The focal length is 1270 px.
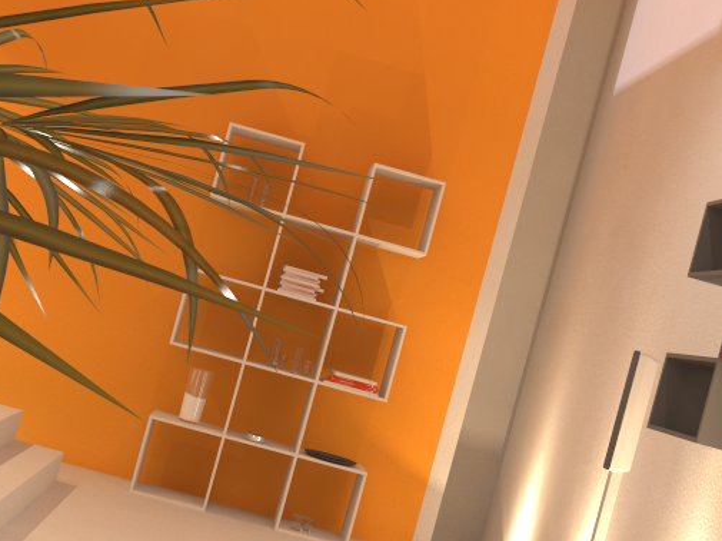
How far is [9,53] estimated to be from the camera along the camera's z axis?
6.95 m

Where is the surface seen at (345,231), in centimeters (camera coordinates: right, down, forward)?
(-8, -21, 668)

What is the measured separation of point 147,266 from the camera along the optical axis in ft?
2.55

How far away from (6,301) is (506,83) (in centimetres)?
303

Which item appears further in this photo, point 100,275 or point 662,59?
point 100,275

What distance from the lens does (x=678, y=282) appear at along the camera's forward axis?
5.19 metres

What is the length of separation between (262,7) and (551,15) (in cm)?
162

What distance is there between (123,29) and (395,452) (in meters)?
2.79

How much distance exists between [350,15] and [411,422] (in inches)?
90.4

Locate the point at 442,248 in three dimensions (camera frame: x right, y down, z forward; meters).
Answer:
(0.46, -0.12, 7.12)

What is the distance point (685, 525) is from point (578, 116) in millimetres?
3795

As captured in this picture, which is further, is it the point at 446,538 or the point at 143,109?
the point at 446,538

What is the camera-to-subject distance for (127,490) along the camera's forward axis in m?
6.60

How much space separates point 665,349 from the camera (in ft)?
16.8

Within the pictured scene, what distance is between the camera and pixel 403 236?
7.10 metres

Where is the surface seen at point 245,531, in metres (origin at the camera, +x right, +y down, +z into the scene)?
(-0.58, 1.31, 6.32)

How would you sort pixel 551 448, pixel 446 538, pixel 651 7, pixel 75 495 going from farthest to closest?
pixel 446 538 > pixel 651 7 > pixel 551 448 > pixel 75 495

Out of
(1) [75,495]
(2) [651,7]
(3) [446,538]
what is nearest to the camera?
(1) [75,495]

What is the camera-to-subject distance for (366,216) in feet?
23.3

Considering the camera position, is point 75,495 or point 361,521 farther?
point 361,521

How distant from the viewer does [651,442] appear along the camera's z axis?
497 centimetres

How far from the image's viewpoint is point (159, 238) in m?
6.99

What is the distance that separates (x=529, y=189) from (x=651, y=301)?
2.30 meters
